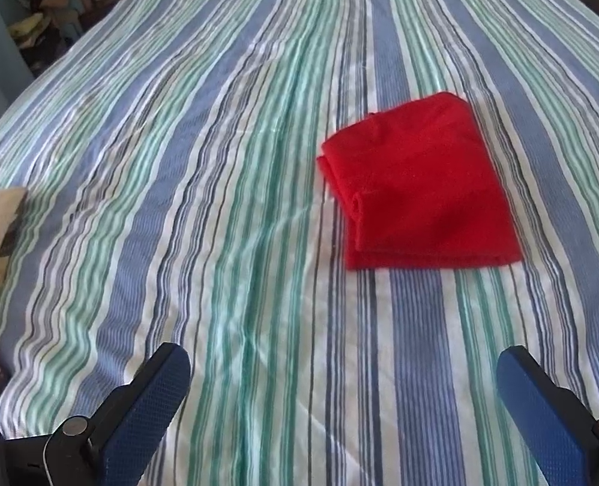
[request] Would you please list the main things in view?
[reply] Red folded cloth, striped fabric, gripper fingers
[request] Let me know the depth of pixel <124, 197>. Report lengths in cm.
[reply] Maybe 47.8 centimetres.
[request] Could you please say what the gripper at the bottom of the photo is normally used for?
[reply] It is normally used for grasping and picking up objects.
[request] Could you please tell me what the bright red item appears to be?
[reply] It appears to be a folded piece of cloth.
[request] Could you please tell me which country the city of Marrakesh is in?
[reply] Morocco
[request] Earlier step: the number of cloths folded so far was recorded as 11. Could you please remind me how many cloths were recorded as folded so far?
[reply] The recorded number of folded cloths was 11.
